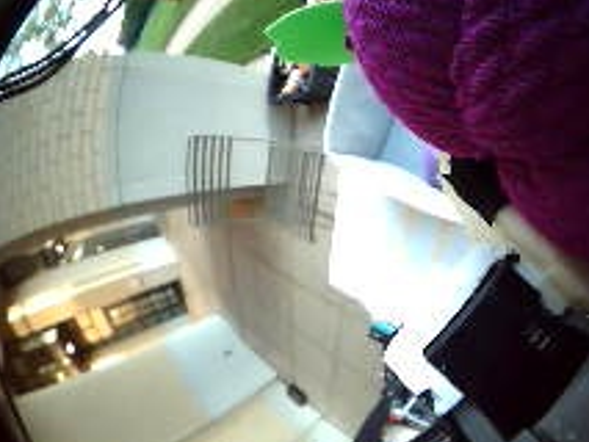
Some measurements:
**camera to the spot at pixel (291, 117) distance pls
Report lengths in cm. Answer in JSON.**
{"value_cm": 153.1}

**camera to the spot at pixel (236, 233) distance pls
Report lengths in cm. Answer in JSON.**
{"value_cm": 263.8}

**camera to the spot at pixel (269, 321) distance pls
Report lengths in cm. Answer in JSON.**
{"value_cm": 251.1}

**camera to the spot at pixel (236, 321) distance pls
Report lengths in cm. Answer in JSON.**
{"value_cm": 345.2}

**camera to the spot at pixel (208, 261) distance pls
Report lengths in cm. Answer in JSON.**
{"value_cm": 371.3}

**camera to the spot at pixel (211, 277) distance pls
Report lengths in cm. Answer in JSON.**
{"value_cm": 381.3}

